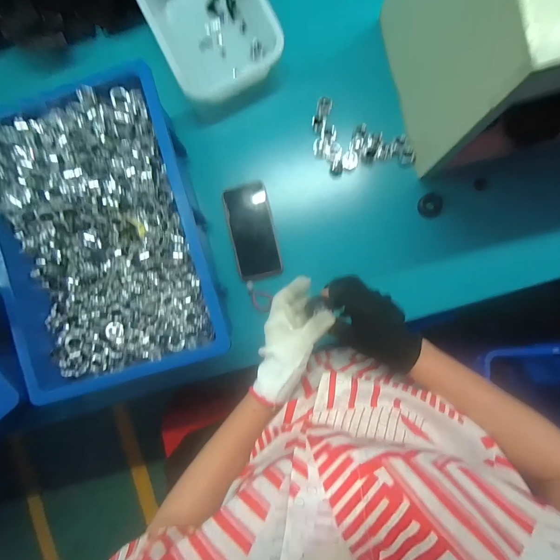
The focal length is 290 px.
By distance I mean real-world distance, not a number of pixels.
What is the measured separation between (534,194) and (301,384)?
0.53m

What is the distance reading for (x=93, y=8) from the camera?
58.3 centimetres

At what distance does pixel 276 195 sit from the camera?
54.6cm

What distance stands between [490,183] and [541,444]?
1.383 ft

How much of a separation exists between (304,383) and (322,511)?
186 millimetres

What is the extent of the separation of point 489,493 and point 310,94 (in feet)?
2.08

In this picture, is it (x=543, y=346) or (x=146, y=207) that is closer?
(x=146, y=207)

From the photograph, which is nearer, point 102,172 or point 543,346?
point 102,172

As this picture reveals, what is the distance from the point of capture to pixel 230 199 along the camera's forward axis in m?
0.55

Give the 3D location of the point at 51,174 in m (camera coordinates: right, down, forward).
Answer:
(-0.362, -0.165, 0.484)

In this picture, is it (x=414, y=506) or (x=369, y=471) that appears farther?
(x=369, y=471)

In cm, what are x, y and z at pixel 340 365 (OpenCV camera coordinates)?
(8.2, 11.6, 39.3)

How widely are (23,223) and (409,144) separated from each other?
662mm

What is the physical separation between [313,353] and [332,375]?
0.10m

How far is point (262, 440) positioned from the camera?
0.33m

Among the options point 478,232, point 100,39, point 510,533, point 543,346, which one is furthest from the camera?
point 543,346

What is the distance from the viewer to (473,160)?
50.1 centimetres

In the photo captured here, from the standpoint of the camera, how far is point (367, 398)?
0.33m

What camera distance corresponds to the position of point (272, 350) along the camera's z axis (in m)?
0.35

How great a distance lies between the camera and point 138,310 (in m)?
0.47

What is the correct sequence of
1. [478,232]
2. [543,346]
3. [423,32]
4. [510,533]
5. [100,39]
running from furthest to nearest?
[543,346]
[100,39]
[478,232]
[423,32]
[510,533]

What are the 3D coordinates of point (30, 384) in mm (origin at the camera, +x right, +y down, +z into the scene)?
(-383, 161, 461)

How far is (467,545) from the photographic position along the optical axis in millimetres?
167
